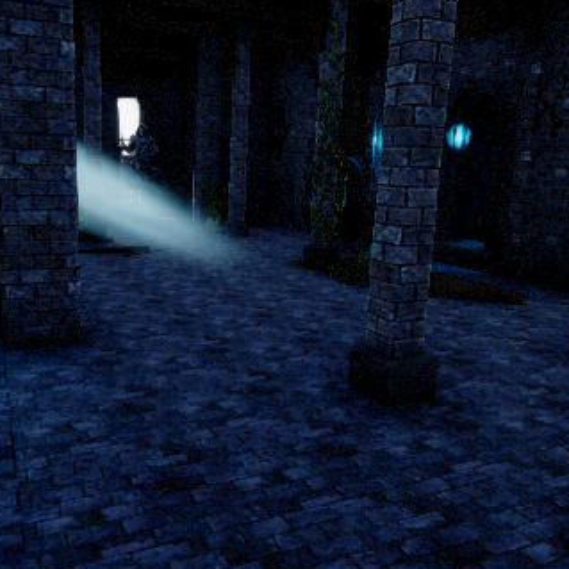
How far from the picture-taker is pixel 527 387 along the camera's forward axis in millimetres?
7131

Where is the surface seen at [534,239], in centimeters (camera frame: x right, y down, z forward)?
(577, -105, 1378)

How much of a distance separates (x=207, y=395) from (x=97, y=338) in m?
2.61

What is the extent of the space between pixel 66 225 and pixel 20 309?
1267 mm

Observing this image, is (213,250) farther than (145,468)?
Yes

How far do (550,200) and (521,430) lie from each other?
8.90m

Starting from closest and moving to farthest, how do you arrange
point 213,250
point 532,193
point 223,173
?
1. point 532,193
2. point 213,250
3. point 223,173

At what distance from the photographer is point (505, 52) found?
557 inches

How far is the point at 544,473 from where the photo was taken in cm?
512

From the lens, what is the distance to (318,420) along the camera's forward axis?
19.3 ft

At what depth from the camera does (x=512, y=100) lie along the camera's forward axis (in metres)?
14.1

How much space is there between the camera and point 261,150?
25.2 metres

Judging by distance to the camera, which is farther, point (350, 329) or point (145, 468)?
point (350, 329)

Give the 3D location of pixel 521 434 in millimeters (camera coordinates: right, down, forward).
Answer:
(2321, 1478, 5857)

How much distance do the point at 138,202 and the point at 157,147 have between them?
8.30ft

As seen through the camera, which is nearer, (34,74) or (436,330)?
(34,74)

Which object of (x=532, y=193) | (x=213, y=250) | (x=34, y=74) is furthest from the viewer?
(x=213, y=250)

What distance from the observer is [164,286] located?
11.7 meters

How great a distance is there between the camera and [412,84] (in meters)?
5.77

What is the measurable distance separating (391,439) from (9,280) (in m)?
5.11

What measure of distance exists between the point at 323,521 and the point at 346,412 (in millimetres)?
1962

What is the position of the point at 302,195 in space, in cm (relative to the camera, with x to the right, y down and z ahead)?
(63, -361, 2305)

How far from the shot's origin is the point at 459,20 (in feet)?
50.3
